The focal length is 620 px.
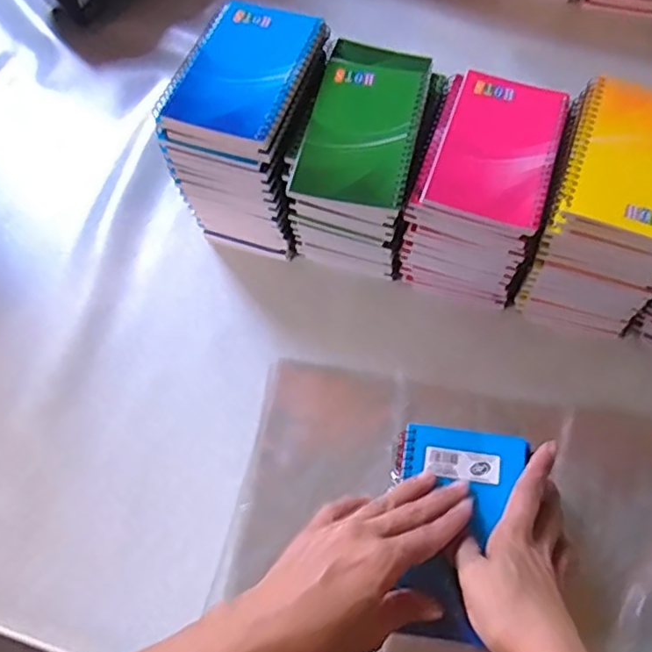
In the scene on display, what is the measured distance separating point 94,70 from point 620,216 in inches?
21.52

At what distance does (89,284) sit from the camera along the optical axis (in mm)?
546

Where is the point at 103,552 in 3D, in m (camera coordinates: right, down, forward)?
(-0.163, 0.166, 0.467)

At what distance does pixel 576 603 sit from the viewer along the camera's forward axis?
43.1 cm

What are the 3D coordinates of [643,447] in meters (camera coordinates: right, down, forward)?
(0.246, 0.094, 0.472)

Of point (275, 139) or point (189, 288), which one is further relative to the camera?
point (189, 288)

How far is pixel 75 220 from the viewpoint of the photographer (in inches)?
22.45

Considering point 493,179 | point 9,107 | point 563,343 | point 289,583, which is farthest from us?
point 9,107

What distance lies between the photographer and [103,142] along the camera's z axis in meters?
0.604

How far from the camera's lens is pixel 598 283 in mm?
453

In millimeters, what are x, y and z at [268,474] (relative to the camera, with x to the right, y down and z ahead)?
(-44, 113, 478)

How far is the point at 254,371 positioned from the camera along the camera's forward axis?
51.7 cm

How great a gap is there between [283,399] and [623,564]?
0.917 feet

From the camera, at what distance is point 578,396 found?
19.20 inches

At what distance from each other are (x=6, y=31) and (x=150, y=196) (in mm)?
274

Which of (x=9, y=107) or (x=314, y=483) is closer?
(x=314, y=483)

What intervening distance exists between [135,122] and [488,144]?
343 millimetres

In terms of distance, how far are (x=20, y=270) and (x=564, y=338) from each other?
0.475m

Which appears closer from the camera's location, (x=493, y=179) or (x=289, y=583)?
(x=289, y=583)

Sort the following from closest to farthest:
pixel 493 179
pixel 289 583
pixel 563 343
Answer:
pixel 289 583 → pixel 493 179 → pixel 563 343

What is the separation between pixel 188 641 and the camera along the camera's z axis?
1.077 feet

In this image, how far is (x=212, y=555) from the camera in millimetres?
459

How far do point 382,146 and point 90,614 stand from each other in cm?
39.4
